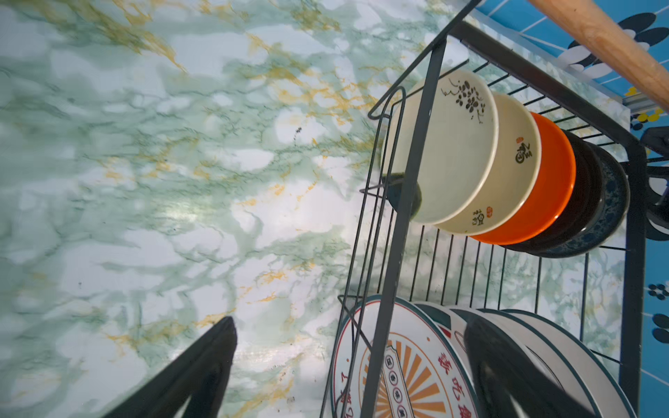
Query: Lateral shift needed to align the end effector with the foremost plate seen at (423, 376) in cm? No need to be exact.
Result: right 6
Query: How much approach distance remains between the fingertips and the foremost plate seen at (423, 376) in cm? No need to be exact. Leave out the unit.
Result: 5
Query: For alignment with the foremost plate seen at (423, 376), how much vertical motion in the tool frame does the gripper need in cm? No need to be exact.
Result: down 13
